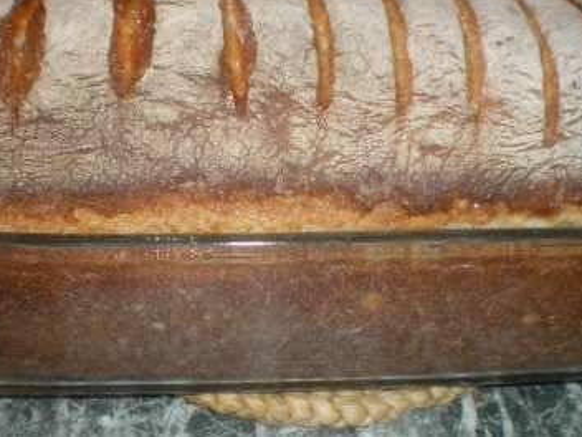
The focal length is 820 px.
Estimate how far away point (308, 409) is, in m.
0.273
